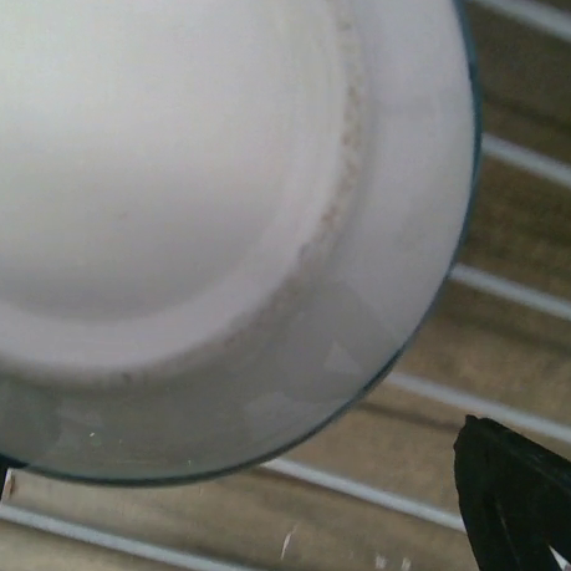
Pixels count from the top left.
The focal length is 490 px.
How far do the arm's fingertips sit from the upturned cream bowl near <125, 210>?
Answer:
Distance is 6.0 cm.
